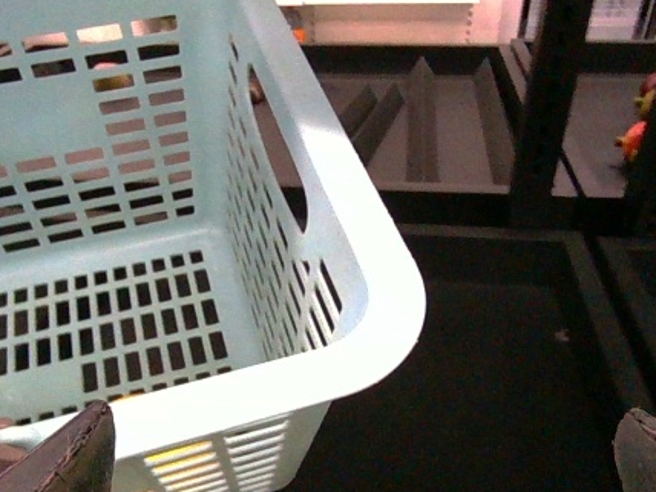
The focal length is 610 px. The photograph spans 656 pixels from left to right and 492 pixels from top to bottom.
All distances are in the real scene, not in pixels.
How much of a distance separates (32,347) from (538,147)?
0.578 m

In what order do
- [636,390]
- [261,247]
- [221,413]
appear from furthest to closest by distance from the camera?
1. [636,390]
2. [261,247]
3. [221,413]

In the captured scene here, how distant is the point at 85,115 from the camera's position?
372mm

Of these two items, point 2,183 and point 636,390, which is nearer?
point 2,183

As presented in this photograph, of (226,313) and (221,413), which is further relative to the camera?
(226,313)

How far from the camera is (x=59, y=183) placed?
40.1 centimetres

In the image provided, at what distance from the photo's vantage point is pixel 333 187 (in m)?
0.220

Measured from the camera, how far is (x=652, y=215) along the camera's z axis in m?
0.759

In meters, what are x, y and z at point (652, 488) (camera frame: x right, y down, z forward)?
(0.048, 0.036, 0.089)

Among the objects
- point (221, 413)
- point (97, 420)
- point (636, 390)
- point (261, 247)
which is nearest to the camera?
point (97, 420)

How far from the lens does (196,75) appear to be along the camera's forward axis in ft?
1.227

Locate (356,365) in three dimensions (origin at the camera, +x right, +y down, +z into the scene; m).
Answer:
(0.008, 0.033, 0.166)

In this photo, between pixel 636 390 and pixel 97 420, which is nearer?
pixel 97 420

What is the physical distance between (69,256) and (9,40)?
15.5 cm

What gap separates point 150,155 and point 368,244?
0.815ft

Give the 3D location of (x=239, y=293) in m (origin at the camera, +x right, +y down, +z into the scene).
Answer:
(-0.059, 0.032, 0.406)

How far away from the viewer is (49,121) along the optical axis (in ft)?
1.205

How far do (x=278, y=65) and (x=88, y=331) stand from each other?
9.11 inches

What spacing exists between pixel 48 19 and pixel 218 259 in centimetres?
18.1

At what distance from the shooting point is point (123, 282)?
422mm

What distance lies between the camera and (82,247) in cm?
43.3

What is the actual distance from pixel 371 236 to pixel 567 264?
59.6 centimetres

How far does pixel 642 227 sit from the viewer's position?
2.498 ft
